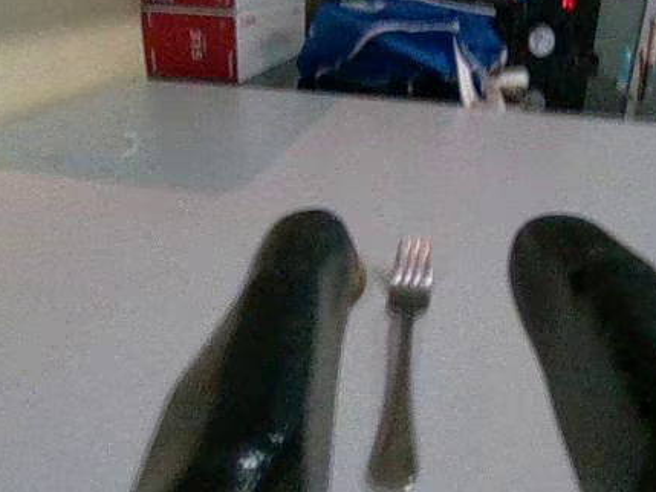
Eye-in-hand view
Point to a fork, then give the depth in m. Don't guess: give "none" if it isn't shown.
column 399, row 369, 0.292 metres
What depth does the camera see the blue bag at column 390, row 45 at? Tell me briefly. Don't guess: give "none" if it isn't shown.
It's roughly 0.866 metres from the lens.
